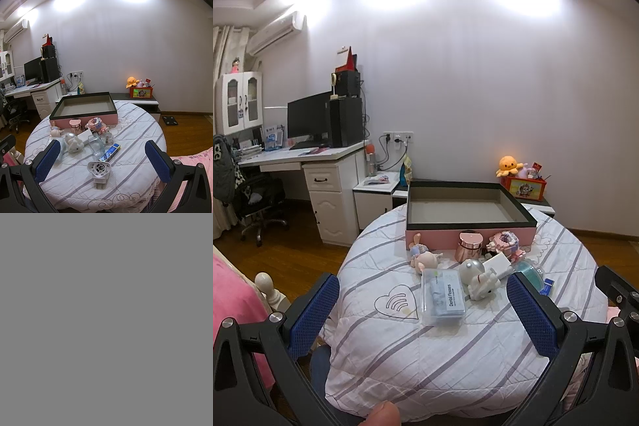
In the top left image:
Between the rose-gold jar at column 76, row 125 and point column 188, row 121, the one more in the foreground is the rose-gold jar at column 76, row 125.
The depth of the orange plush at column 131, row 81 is 1.4 meters.
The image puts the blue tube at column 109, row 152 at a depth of 0.3 meters.
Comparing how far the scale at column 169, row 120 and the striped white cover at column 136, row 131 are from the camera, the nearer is the striped white cover.
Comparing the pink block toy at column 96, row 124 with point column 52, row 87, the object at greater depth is point column 52, row 87.
